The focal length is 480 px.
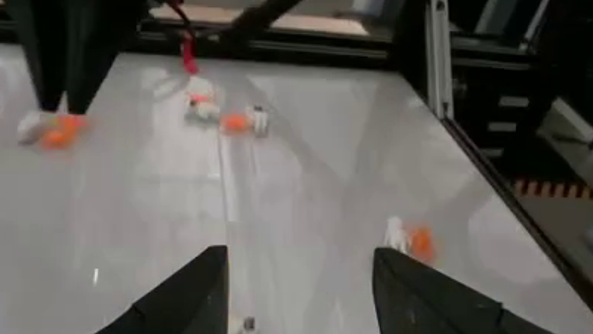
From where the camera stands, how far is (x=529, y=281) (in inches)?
14.06

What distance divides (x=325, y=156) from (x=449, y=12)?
0.28 metres

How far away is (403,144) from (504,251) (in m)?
0.14

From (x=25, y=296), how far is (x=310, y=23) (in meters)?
0.53

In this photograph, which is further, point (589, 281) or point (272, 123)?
point (272, 123)

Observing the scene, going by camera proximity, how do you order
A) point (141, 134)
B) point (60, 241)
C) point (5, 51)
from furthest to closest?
point (5, 51) → point (141, 134) → point (60, 241)

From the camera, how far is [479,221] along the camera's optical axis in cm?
40.5

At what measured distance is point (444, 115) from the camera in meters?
0.55

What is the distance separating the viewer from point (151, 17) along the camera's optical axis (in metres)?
0.56

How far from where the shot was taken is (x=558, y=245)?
397 mm

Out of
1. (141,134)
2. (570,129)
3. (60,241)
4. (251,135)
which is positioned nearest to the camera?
(60,241)

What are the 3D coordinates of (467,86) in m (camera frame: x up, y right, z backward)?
(0.104, 0.221, -0.646)

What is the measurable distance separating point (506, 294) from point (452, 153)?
17.7 centimetres

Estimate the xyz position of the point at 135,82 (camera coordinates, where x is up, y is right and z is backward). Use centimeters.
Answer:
(8.6, -16.4, -48.1)

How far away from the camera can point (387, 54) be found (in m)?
0.62

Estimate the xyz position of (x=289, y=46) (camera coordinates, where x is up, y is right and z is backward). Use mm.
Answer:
(144, -9, -586)

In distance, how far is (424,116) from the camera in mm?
542

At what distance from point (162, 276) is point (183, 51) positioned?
325mm

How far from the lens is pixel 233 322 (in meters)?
0.27

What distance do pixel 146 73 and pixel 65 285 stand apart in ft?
0.94

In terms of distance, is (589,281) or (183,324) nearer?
(183,324)

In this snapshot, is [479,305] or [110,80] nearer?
[479,305]

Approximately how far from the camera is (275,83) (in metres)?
0.54
